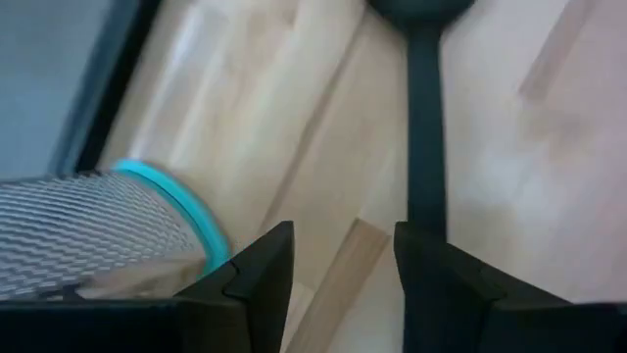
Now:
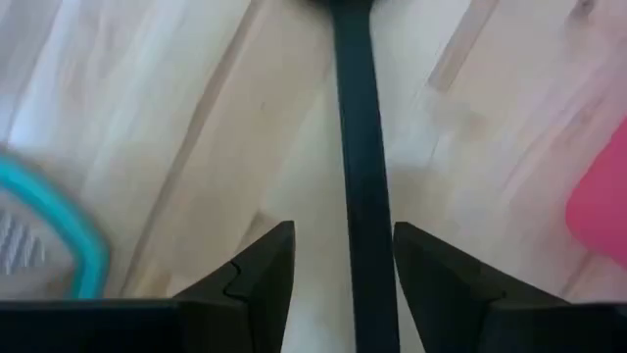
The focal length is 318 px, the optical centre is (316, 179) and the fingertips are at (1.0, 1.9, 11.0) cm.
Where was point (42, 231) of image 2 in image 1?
[187, 229]
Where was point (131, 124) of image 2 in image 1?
[253, 147]
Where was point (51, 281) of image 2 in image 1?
[187, 269]
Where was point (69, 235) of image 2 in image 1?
[202, 235]
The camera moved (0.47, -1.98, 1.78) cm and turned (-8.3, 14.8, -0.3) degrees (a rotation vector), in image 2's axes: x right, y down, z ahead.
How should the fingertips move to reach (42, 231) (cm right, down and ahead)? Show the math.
Match in image 1: (187, 229)
Lens distortion: small
With the camera's turn undone = (187, 229) rotated by (8.3, -14.8, 0.3) degrees = (80, 185)
Parallax in y = 185 - 231 = -46 px
Pixels from centre = 185 - 179 = 6 px
Depth = (focal length * move down - pixels from centre * move ahead) / parallax = (318 * (-1.98) - 6 * 1.78) / (-46) = (-629.64 - 10.68) / (-46) = -640.32 / (-46) = 13.9 cm
Right of the camera = (x - centre x) * depth / focal length = (42 - 316) * 13.9 / 318 = -12.0 cm
Down from the camera = (y - centre y) * depth / focal length = (231 - 179) * 13.9 / 318 = 2.3 cm
From the fingertips = (right, down, depth) - fingertips = (-12.0, 2.3, 13.9) - (1.0, 1.9, 11.0) = (-13.0, 0.4, 2.9) cm
Between the fingers? no
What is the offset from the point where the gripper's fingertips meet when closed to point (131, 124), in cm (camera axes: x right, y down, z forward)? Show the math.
Match in image 1: (253, 147)
Lens distortion: small
With the camera's turn undone = (253, 147) rotated by (8.3, -14.8, 0.3) degrees = (158, 93)
Parallax in y = 93 - 124 = -31 px
Pixels from centre = 93 - 179 = -86 px
Depth = (focal length * move down - pixels from centre * move ahead) / parallax = (318 * (-1.98) - (-86) * 1.78) / (-31) = (-629.64 - (-153.08)) / (-31) = -476.56 / (-31) = 15.4 cm
Right of the camera = (x - centre x) * depth / focal length = (131 - 316) * 15.4 / 318 = -9.0 cm
Down from the camera = (y - centre y) * depth / focal length = (124 - 179) * 15.4 / 318 = -2.7 cm
From the fingertips = (right, down, depth) - fingertips = (-9.0, -2.7, 15.4) - (1.0, 1.9, 11.0) = (-10.0, -4.6, 4.4) cm
Between the fingers? no
